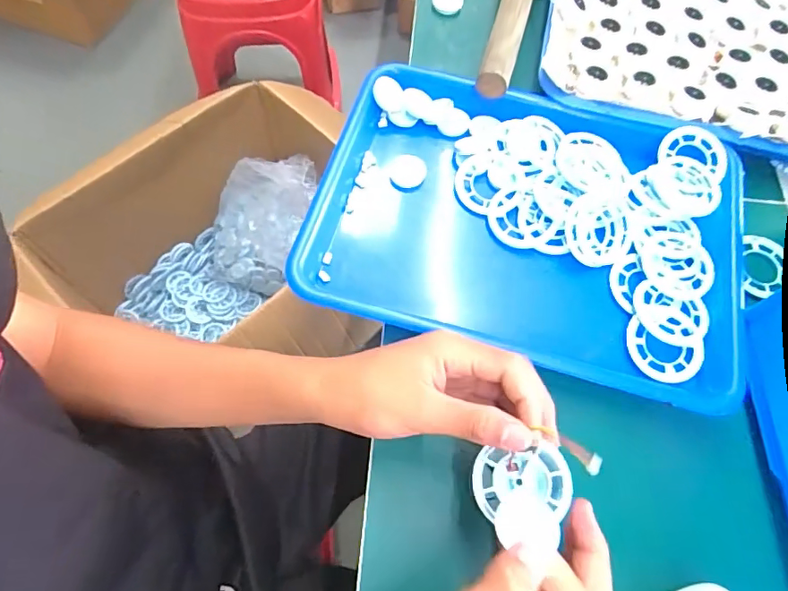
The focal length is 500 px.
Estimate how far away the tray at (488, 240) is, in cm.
41.1
